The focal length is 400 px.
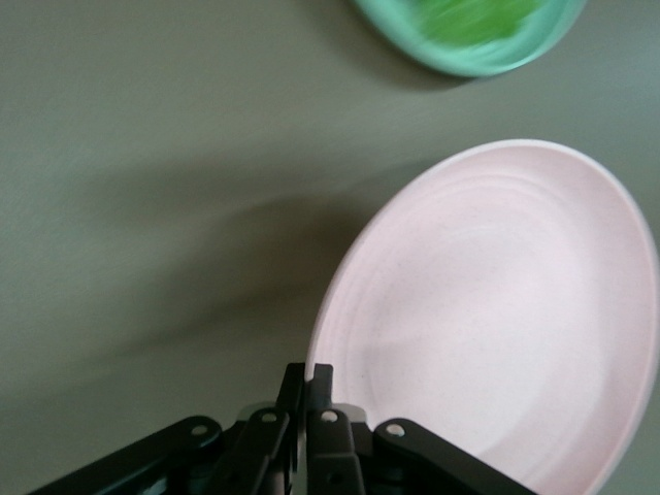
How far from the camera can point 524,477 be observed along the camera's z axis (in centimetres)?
20.8

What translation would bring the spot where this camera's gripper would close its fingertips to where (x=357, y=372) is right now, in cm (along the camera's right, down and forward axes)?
(2.1, -1.0, 0.7)

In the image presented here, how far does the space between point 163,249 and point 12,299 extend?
0.07 meters

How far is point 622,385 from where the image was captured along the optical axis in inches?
8.29

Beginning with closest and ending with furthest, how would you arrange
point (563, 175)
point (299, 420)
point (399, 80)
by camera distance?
point (299, 420) < point (563, 175) < point (399, 80)

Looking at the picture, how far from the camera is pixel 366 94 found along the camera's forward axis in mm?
242

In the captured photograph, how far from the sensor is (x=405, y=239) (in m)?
0.17

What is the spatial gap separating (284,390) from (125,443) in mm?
131

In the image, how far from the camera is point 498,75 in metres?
0.28

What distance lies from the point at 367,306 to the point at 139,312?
123 mm

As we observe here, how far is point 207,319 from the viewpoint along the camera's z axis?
0.728 feet

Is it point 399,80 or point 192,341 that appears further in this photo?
point 399,80

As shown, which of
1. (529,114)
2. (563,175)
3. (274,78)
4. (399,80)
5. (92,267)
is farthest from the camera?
(529,114)

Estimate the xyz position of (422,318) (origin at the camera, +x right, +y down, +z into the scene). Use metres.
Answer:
(0.040, 0.030, 0.181)

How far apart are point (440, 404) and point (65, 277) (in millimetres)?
193

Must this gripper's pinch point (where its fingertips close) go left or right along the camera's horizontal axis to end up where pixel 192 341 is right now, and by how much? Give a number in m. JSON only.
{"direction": "left", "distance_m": 0.068}

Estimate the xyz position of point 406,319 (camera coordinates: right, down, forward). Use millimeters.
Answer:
(33, 30, 178)

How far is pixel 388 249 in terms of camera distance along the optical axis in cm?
16.3

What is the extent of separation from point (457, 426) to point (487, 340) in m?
0.05

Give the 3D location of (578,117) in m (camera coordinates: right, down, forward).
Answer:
(0.196, -0.108, 0.317)

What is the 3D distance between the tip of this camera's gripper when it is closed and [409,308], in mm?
59

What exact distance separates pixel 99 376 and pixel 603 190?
0.855 ft

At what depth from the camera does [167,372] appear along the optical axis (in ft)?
0.71

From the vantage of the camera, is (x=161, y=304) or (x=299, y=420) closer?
(x=299, y=420)

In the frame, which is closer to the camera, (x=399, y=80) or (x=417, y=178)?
(x=417, y=178)

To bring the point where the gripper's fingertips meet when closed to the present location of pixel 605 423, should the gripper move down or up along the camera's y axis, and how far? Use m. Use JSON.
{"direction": "down", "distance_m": 0.029}

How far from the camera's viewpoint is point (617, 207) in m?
0.18
